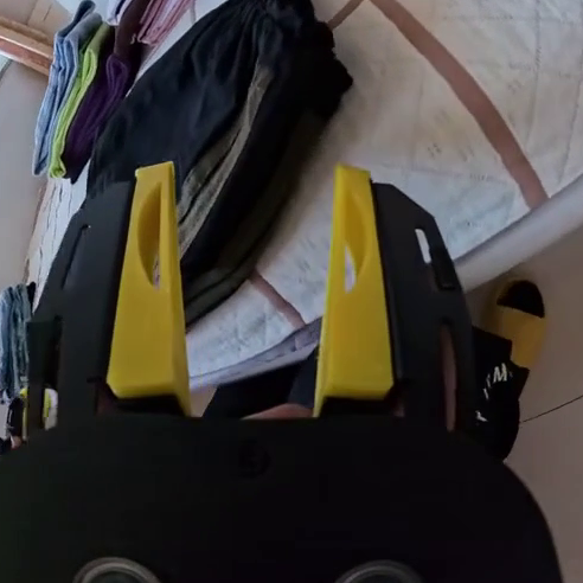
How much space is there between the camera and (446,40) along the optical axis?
5.12 inches

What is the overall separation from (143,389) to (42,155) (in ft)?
2.644

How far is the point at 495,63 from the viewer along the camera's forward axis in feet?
0.391

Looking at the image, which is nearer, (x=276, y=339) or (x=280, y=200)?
(x=280, y=200)

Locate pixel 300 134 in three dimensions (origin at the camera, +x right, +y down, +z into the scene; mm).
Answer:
(7, -92, 183)

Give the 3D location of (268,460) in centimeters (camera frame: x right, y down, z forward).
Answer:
(-0.3, 2.8, 5.3)

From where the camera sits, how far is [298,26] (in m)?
0.145

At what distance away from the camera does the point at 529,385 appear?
53.6cm

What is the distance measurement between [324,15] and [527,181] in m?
0.176

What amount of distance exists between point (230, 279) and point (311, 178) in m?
0.097

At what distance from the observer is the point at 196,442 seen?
0.173ft

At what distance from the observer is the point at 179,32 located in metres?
0.385

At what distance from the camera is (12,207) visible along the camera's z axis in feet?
3.785

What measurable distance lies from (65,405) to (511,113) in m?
0.199

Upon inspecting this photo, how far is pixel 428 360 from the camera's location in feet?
0.234

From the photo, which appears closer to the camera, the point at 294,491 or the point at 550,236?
the point at 294,491

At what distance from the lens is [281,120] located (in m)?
0.162

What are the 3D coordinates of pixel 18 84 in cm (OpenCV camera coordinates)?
(-160.4, -111.5, 124.5)

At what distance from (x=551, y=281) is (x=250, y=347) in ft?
1.850

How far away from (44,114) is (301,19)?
0.674m

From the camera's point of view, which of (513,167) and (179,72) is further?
(179,72)

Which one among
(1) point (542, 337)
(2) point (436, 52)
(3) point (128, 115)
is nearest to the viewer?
(2) point (436, 52)

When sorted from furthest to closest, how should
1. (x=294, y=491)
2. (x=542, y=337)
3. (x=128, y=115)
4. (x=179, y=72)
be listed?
(x=542, y=337) > (x=128, y=115) > (x=179, y=72) > (x=294, y=491)
